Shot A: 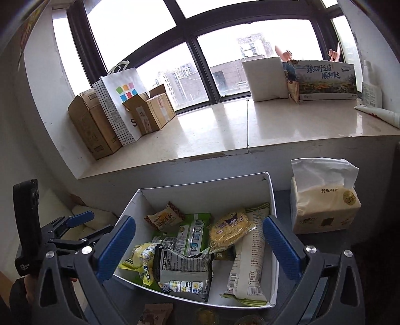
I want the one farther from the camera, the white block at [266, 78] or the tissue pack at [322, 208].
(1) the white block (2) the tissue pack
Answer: 1
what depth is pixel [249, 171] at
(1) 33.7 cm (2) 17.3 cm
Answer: 1
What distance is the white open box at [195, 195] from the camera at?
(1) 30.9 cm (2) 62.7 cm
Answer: 1
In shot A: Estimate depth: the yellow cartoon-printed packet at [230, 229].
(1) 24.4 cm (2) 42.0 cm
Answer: 1
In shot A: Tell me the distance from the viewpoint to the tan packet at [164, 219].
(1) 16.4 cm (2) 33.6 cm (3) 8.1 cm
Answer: 2
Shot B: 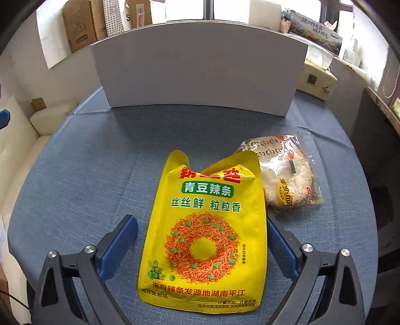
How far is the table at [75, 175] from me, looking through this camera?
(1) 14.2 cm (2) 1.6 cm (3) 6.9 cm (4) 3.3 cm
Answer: 1
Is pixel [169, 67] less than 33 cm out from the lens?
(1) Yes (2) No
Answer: 1
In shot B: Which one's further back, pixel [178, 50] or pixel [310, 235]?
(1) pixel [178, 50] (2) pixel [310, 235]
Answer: 1
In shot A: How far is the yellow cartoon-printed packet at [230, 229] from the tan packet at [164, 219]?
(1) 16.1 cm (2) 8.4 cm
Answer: 1
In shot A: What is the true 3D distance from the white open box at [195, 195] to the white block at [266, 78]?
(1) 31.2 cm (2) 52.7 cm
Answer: 2
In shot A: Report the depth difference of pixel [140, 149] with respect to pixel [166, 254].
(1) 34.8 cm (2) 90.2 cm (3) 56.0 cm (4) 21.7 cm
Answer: 1
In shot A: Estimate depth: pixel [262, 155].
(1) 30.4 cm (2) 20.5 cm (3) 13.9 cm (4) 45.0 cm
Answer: 1
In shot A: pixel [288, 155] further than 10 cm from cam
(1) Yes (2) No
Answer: 1
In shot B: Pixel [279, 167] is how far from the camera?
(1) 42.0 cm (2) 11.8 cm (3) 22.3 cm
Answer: 2
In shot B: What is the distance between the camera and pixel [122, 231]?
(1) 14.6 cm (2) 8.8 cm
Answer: 2
